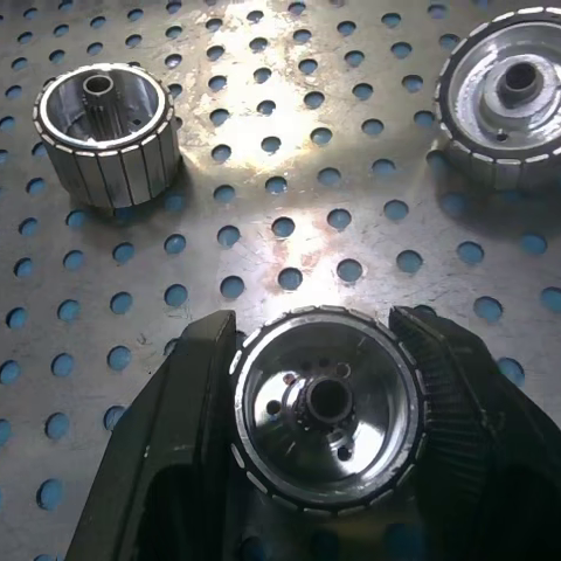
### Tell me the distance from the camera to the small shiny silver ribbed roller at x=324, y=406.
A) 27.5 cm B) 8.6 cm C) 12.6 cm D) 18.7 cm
B) 8.6 cm

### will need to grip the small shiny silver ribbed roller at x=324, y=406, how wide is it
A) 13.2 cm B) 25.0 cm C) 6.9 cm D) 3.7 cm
D) 3.7 cm

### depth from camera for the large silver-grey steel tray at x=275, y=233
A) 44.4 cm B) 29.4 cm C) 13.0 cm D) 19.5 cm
C) 13.0 cm

